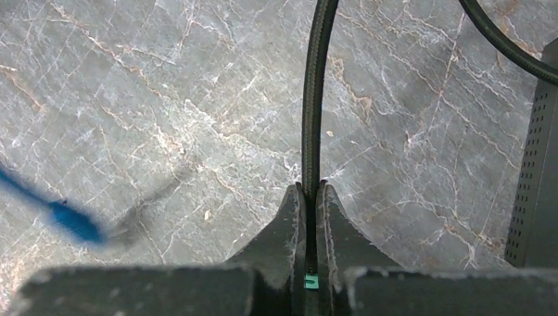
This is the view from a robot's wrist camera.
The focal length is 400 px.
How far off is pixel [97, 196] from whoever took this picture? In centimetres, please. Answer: 22.5 centimeters
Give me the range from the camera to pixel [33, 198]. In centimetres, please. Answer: 23.4 centimeters
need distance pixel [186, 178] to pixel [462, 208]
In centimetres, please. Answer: 13.7 centimeters
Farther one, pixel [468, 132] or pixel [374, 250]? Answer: Pixel [468, 132]
